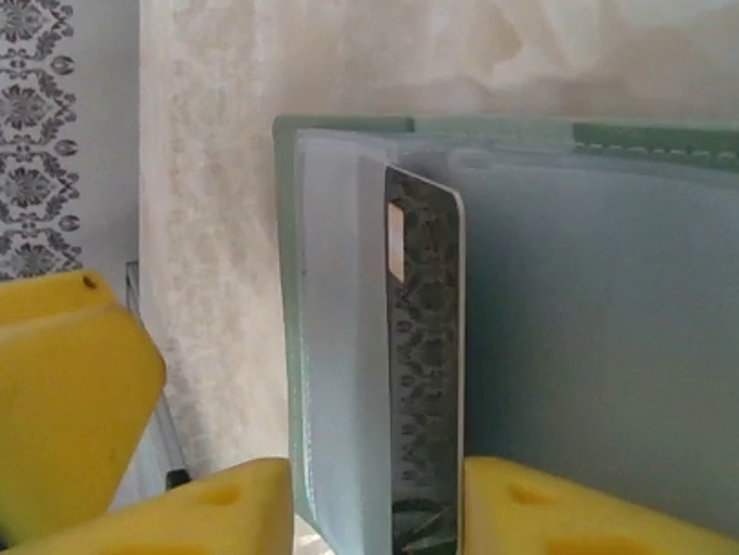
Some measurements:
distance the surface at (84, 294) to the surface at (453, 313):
14 cm
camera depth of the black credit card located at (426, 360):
10 cm
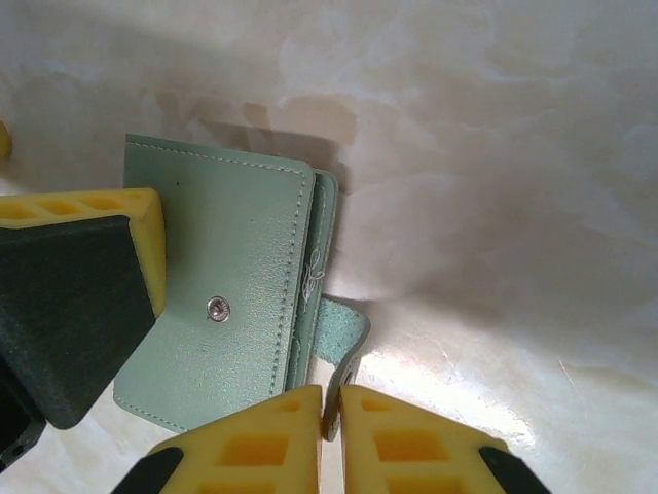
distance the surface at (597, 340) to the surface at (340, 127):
10 cm
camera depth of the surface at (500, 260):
12 cm
